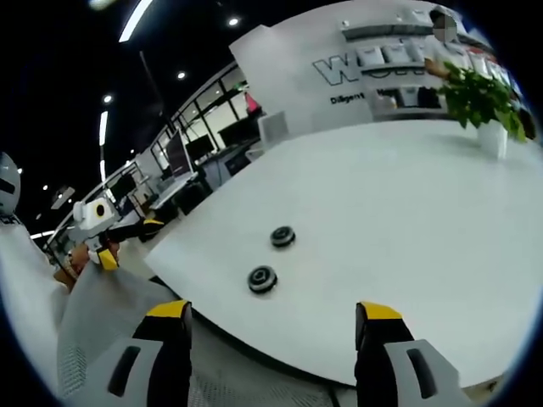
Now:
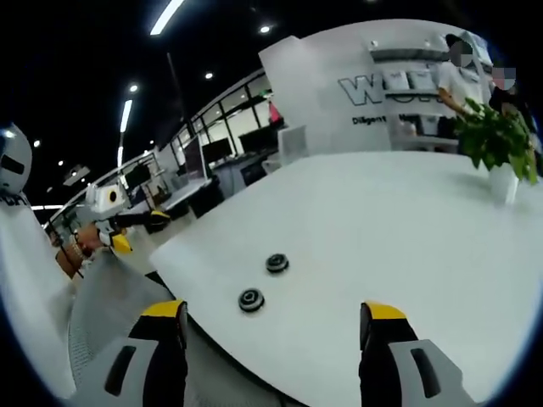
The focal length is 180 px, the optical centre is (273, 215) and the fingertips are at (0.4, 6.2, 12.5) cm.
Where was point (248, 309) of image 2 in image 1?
[259, 290]
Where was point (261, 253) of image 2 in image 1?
[263, 232]
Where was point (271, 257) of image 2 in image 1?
[276, 230]
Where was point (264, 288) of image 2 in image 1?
[274, 265]
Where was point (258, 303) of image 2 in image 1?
[270, 281]
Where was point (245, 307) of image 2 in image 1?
[256, 288]
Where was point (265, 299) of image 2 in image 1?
[278, 277]
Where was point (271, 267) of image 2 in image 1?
[276, 241]
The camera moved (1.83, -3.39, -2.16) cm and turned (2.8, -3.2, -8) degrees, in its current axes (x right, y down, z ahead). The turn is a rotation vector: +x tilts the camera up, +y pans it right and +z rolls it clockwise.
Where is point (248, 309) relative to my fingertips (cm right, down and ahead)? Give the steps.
Same point in image 1: (259, 290)
Lens distortion: too large to triangulate
Depth ≈ 25.2 cm
Right of the camera ≈ -4.0 cm
Down from the camera ≈ 14.8 cm
From the fingertips = (right, down, depth) - fingertips = (-4.0, 14.8, 25.2) - (0.4, 6.2, 12.5) = (-4.4, 8.6, 12.7) cm
If I closed now, would that point be between the fingertips? no
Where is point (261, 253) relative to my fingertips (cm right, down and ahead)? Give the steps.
Same point in image 1: (263, 232)
Lens distortion: too large to triangulate
Depth ≈ 39.2 cm
Right of the camera ≈ -2.7 cm
Down from the camera ≈ 8.5 cm
From the fingertips = (right, down, depth) - fingertips = (-2.7, 8.5, 39.2) - (0.4, 6.2, 12.5) = (-3.1, 2.3, 26.7) cm
If I closed now, would that point be between the fingertips? no
